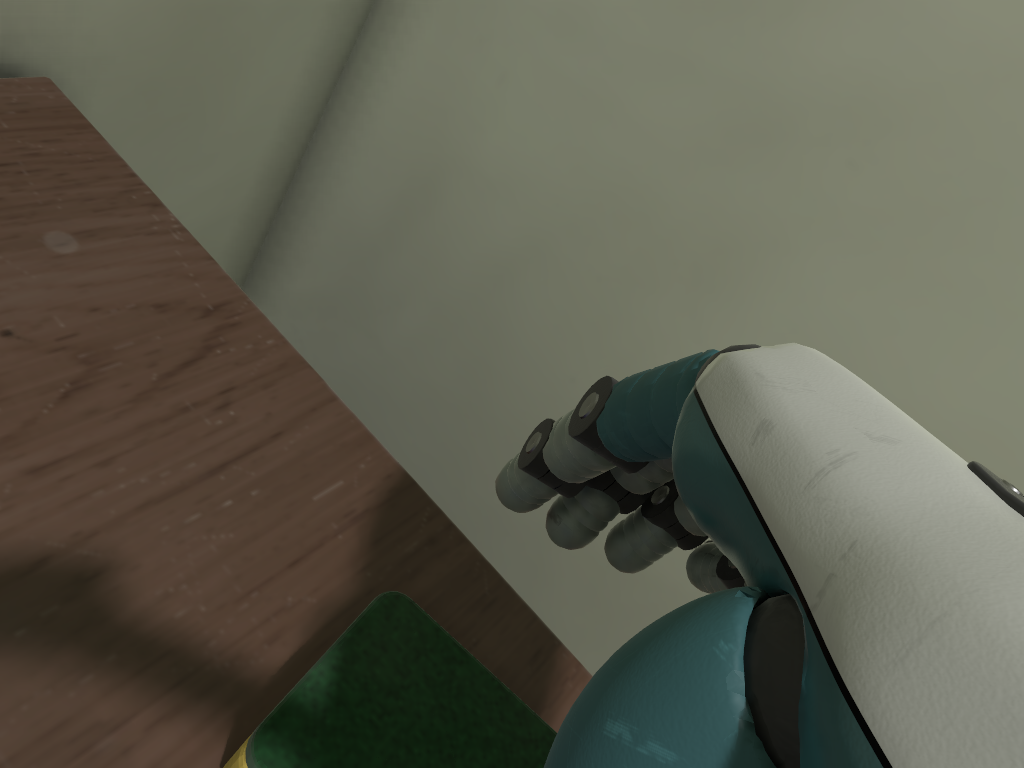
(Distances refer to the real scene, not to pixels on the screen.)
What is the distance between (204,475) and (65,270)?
9.3cm

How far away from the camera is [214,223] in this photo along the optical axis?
55.5 centimetres

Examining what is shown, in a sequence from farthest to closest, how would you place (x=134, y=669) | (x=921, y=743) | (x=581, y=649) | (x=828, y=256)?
(x=581, y=649)
(x=828, y=256)
(x=134, y=669)
(x=921, y=743)

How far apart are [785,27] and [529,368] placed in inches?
9.27

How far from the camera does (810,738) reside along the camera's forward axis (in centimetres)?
8.2

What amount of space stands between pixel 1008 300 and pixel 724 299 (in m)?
0.13

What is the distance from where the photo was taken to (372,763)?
21.0cm

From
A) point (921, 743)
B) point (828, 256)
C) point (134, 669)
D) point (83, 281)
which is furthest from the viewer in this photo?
point (828, 256)

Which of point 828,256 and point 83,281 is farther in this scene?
point 828,256

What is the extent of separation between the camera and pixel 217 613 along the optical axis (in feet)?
0.82

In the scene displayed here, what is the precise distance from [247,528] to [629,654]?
0.641 feet

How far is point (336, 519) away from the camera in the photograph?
29.2cm

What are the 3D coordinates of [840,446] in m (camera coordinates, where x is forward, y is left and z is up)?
(0.105, -0.040, -0.008)

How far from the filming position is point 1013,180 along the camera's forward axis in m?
0.36

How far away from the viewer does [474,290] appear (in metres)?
0.53

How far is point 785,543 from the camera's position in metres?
0.10

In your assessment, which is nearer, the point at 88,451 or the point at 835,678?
the point at 835,678

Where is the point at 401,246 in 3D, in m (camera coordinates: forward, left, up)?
(0.551, 0.071, 0.088)

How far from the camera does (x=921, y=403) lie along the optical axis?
0.41 meters

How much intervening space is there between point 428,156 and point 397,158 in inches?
0.95

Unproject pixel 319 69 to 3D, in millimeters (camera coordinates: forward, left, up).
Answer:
(513, 115, 188)

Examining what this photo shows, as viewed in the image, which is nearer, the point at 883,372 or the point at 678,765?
the point at 678,765

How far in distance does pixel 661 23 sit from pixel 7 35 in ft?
0.95
